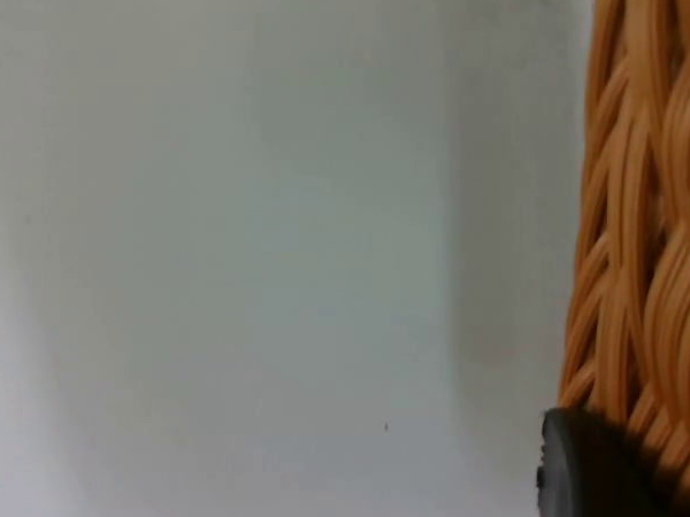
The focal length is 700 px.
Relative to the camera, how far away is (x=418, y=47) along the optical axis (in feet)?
0.868

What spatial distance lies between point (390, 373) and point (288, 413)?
0.045m

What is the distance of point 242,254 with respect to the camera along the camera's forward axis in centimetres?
25.6

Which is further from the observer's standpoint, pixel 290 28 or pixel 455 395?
pixel 455 395

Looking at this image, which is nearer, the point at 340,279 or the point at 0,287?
the point at 0,287

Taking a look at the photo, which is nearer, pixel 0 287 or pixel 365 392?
pixel 0 287

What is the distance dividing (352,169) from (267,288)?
0.180 feet

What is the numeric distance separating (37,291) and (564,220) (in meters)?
0.209

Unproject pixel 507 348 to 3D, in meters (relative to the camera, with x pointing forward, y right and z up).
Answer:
(0.306, 0.070, -0.039)

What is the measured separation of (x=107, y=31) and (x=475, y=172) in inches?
5.71

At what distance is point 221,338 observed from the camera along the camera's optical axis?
0.258 m

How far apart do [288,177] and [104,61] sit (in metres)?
0.072

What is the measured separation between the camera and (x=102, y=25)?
227mm

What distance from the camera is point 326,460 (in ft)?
0.930

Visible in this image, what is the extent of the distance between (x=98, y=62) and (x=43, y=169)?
0.127ft

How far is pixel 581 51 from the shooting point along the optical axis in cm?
29.0

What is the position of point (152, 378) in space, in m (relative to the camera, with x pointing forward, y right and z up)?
(0.252, -0.069, -0.043)

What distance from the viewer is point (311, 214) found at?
26.2 centimetres

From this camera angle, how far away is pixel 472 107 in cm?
27.8

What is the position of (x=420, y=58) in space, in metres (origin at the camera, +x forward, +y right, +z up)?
(0.266, 0.028, 0.075)

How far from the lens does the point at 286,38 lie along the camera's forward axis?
247 millimetres
